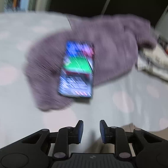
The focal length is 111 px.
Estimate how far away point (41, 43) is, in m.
0.26
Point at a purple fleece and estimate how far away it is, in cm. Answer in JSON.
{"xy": [107, 49], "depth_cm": 30.6}
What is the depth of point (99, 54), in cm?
29.3
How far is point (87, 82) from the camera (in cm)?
25.2
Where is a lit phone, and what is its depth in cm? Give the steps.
Pixel: (77, 68)
Endpoints: (62, 68), (93, 71)
Size in pixels = √((93 - 62)² + (71 - 68)²) = 31 px
Real size ≈ 7.5 cm
Depth = focal length · real size / size in pixels = 111 · 7.5 / 31 = 26.9 cm
